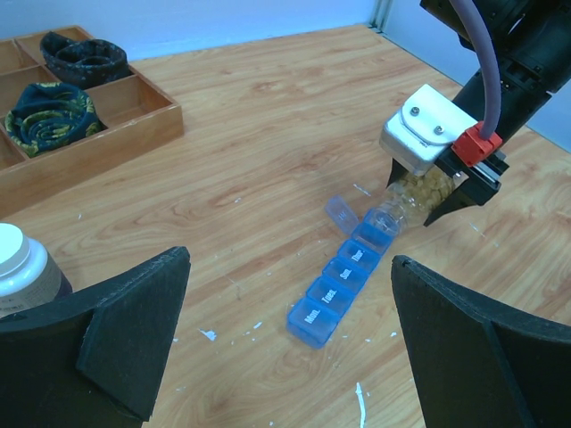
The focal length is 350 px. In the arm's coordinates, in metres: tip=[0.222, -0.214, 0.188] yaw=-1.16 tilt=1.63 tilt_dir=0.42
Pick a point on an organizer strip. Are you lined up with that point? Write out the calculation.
Organizer strip: at (343, 285)
Going straight down, the gripper lands at: (262, 389)
Offset right in the image ≈ 0.066 m
Offset up in the image ≈ 0.087 m
Image right, in the arm's axes = (cos(yaw), sin(yaw)) = (cos(-1.16), sin(-1.16)) = (0.399, -0.917)
Image up, in the arm's axes = (-sin(yaw), cos(yaw)) = (0.917, 0.399)
Move = offset right × image right + offset up × image up = 0.066 × (0.399, -0.917) + 0.087 × (0.917, 0.399) = (0.106, -0.026) m
New position = tip + move = (0.222, -0.214) + (0.106, -0.026) = (0.328, -0.240) m
Length of the move = √(0.106² + (-0.026)²) = 0.109 m
Lined up (within 0.02 m)? 0.109 ≥ 0.02, so no
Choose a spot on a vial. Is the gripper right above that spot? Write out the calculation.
Vial: at (419, 191)
Going straight down, the gripper lands at: (262, 389)
Offset right in the image ≈ 0.136 m
Offset up in the image ≈ 0.167 m
Image right, in the arm's axes = (cos(yaw), sin(yaw)) = (cos(-1.16), sin(-1.16)) = (0.399, -0.917)
Image up, in the arm's axes = (-sin(yaw), cos(yaw)) = (0.917, 0.399)
Move = offset right × image right + offset up × image up = 0.136 × (0.399, -0.917) + 0.167 × (0.917, 0.399) = (0.207, -0.058) m
New position = tip + move = (0.222, -0.214) + (0.207, -0.058) = (0.429, -0.272) m
Length of the move = √(0.207² + (-0.058)²) = 0.215 m
Lined up (within 0.02 m)? 0.215 ≥ 0.02, so no
